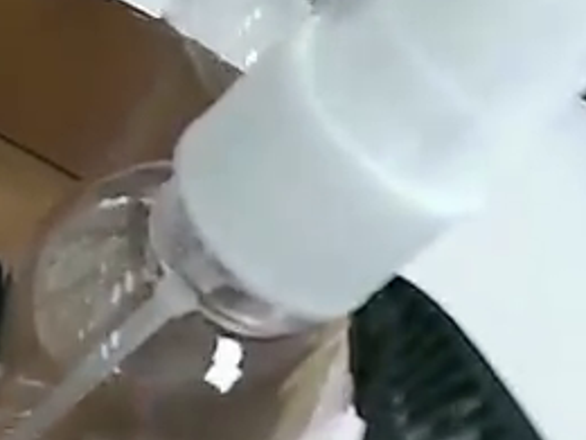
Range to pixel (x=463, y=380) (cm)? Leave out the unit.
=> 11.0
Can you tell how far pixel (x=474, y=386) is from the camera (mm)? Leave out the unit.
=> 109
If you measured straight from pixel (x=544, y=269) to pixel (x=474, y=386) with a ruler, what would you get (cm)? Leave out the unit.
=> 18.8
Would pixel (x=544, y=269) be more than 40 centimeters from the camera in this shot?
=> Nope
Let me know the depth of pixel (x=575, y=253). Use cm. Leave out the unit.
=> 30.0
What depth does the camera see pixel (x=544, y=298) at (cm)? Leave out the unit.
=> 28.5
